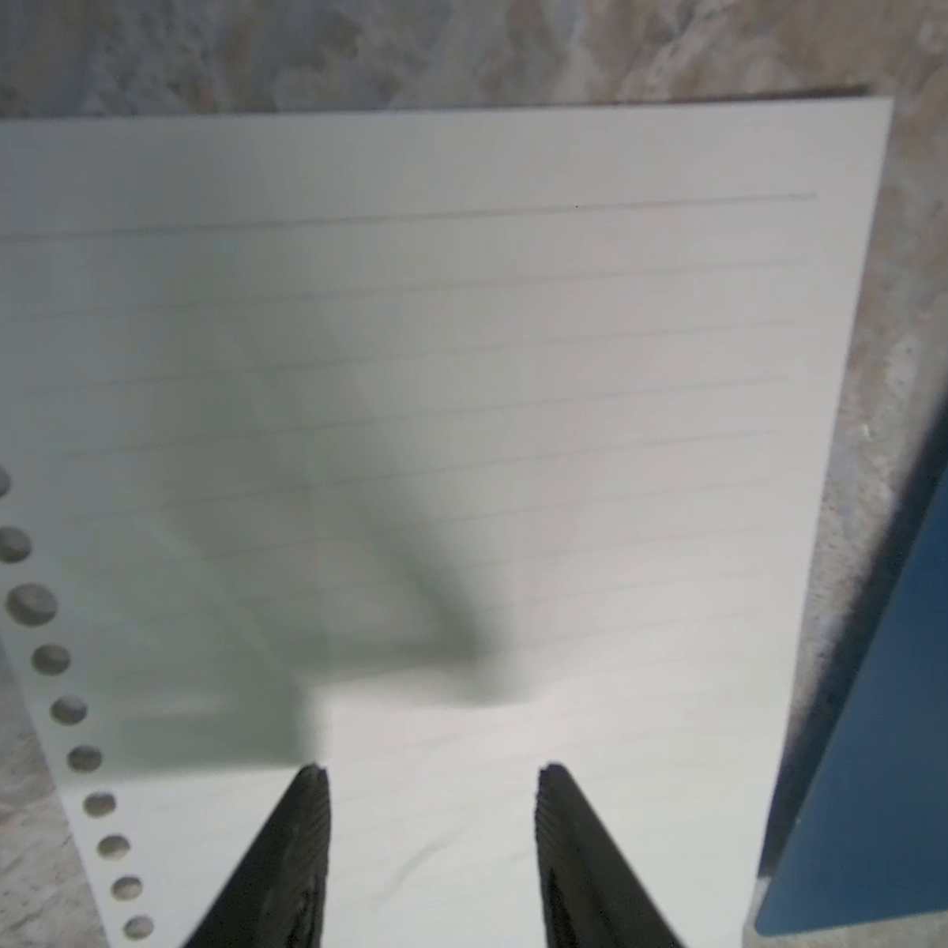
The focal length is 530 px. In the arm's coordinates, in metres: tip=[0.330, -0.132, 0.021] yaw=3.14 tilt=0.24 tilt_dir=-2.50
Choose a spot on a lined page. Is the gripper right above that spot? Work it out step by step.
Lined page: at (406, 383)
Going straight down, the gripper lands at: (418, 720)
Gap right in the image ~ -0.002 m
Gap up in the image ~ 0.065 m
Image right, in the arm's axes = (cos(yaw), sin(yaw)) = (cos(3.14), sin(3.14)) = (-1.000, 0.002)
Image up, in the arm's axes = (-sin(yaw), cos(yaw)) = (-0.002, -1.000)
Move = gap right * image right + gap up * image up = -0.002 * (-1.000, 0.002) + 0.065 * (-0.002, -1.000) = (0.002, -0.065) m
New position = tip + move = (0.330, -0.132) + (0.002, -0.065) = (0.332, -0.197) m
Distance to move = sqrt(0.002**2 + (-0.065)**2) = 0.065 m
Lined up (within 0.02 m)? 0.065 >= 0.02, so no
